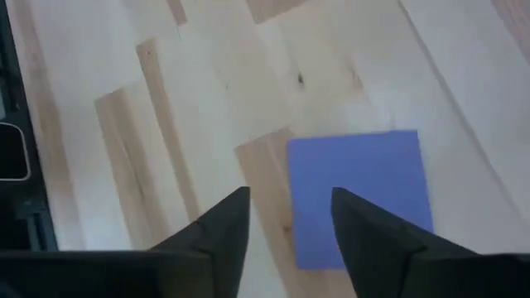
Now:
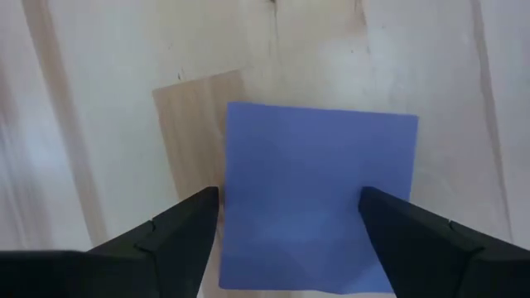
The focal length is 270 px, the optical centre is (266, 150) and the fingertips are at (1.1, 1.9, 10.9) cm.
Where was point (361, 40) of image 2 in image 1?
[361, 94]
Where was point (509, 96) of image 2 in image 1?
[472, 109]
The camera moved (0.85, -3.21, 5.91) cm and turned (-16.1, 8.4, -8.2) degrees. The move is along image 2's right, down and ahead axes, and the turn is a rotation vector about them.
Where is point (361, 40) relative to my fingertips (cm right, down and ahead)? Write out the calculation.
In image 1: (361, 94)
Lens distortion: small
Without the rotation = (361, 94) rotated by (16.1, -8.4, 8.2) degrees = (338, 25)
Shift in x = 338 - 361 = -23 px
Pixels from centre = 338 - 266 = 72 px
Depth = (focal length * move right - pixels from centre * move ahead) / shift = (270 * 0.85 - 72 * 5.91) / (-23) = (229.5 - 425.52) / (-23) = -196.02 / (-23) = 8.5 cm
Right of the camera = (x - centre x) * depth / focal length = (361 - 266) * 8.5 / 270 = 3.0 cm
Down from the camera = (y - centre y) * depth / focal length = (40 - 150) * 8.5 / 270 = -3.5 cm
Offset = (right, down, depth) - fingertips = (3.0, -3.5, 8.5) - (1.1, 1.9, 10.9) = (1.9, -5.4, -2.4) cm
Is that point where the fingertips would close? no
